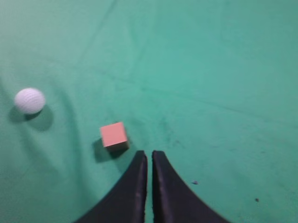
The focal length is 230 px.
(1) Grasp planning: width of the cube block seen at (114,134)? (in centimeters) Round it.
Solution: 3
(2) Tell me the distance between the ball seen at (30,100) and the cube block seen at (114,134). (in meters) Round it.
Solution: 0.14
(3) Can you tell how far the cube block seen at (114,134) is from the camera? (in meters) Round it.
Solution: 0.31
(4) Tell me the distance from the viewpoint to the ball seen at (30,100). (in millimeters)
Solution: 335
